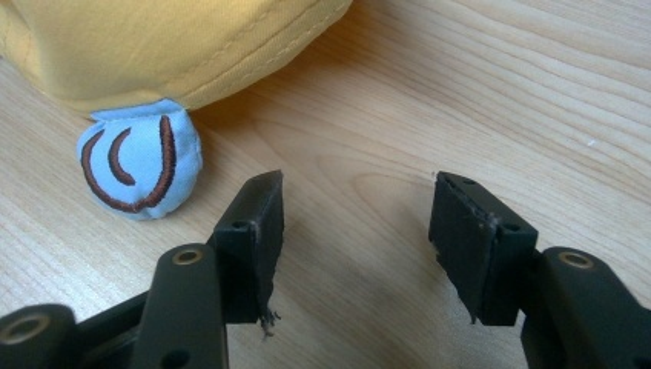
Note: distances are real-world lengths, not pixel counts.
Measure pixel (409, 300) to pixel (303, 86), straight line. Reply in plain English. It comes to 0.093 m.
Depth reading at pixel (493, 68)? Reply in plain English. 0.147 m.
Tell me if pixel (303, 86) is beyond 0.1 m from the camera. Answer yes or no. Yes.
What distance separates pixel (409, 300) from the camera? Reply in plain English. It's about 0.100 m away.
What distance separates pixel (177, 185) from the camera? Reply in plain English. That's 0.104 m.
